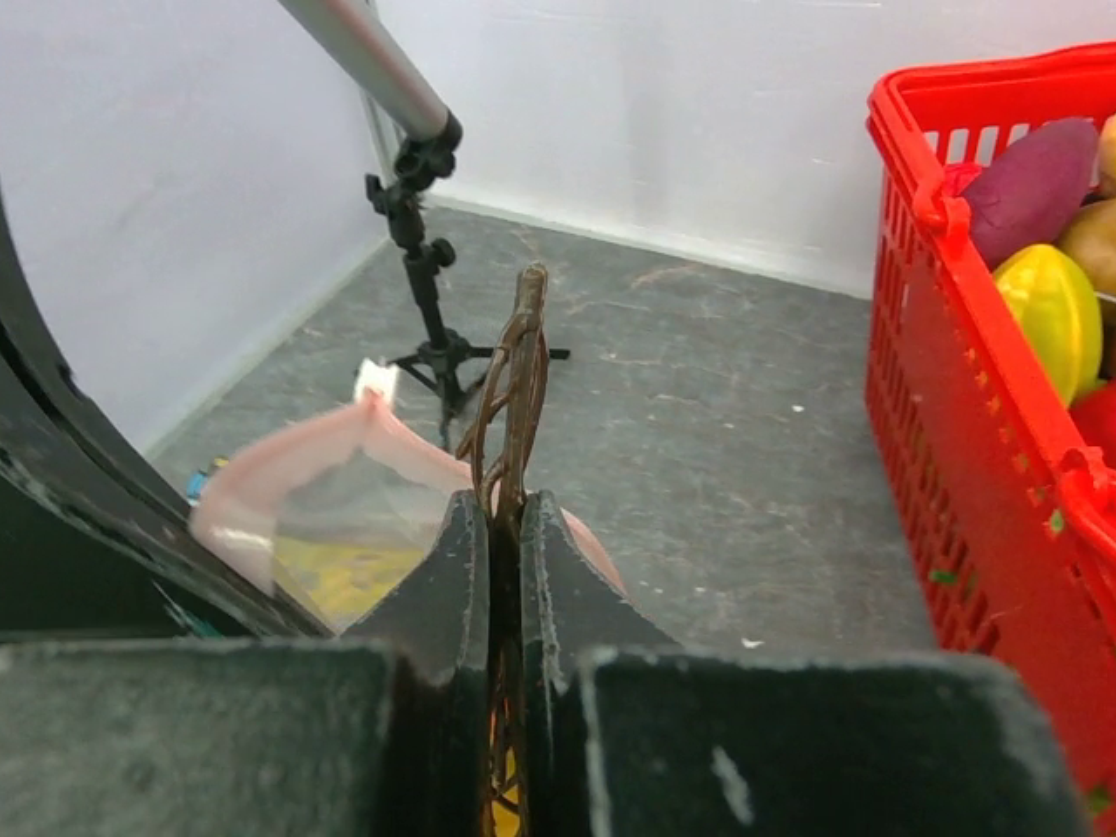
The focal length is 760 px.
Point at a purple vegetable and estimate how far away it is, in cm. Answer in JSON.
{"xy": [1027, 192], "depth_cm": 35.0}
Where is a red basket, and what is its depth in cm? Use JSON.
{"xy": [1052, 597], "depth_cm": 27.5}
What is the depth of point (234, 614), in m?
0.132
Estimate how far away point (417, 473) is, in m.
0.189
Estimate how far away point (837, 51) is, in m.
0.563
